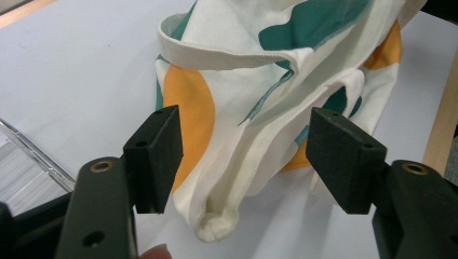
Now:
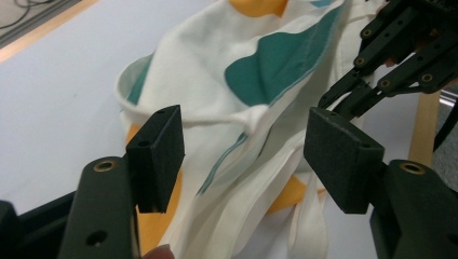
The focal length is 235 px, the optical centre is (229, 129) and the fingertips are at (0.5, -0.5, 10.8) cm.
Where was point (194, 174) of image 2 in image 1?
[227, 119]
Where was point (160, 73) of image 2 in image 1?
[201, 22]
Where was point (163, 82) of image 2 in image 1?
[204, 31]
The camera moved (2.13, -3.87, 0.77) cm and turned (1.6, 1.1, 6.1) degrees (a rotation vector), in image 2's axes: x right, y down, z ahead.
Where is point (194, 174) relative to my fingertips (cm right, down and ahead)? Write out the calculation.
Match in image 1: (227, 119)
Lens distortion: small
With the camera's turn undone = (227, 119) rotated by (-1.6, -1.1, -6.1) degrees = (222, 126)
Disparity in y = 126 - 174 = -48 px
Pixels from centre = 126 - 129 = -3 px
Depth = (focal length · move down - pixels from centre · move ahead) / disparity = (235 · (-3.87) - (-3) · 0.77) / (-48) = (-909.45 - (-2.31)) / (-48) = -907.14 / (-48) = 18.9 cm
Right of the camera = (x - centre x) · depth / focal length = (194 - 229) · 18.9 / 235 = -2.8 cm
Down from the camera = (y - centre y) · depth / focal length = (174 - 129) · 18.9 / 235 = 3.6 cm
From the fingertips = (right, down, depth) - fingertips = (-2.8, 3.6, 18.9) - (0.5, -0.5, 10.8) = (-3.3, 4.1, 8.1) cm
Is that point where the fingertips would close? no
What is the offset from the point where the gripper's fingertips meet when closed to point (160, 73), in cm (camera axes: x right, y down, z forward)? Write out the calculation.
Match in image 1: (201, 22)
Lens distortion: small
With the camera's turn undone = (201, 22) rotated by (-1.6, -1.1, -6.1) degrees = (186, 33)
Disparity in y = 33 - 73 = -40 px
Pixels from centre = 33 - 129 = -96 px
Depth = (focal length · move down - pixels from centre · move ahead) / disparity = (235 · (-3.87) - (-96) · 0.77) / (-40) = (-909.45 - (-73.92)) / (-40) = -835.53 / (-40) = 20.9 cm
Right of the camera = (x - centre x) · depth / focal length = (160 - 229) · 20.9 / 235 = -6.1 cm
Down from the camera = (y - centre y) · depth / focal length = (73 - 129) · 20.9 / 235 = -5.0 cm
From the fingertips = (right, down, depth) - fingertips = (-6.1, -5.0, 20.9) - (0.5, -0.5, 10.8) = (-6.6, -4.5, 10.1) cm
Is that point where the fingertips would close? no
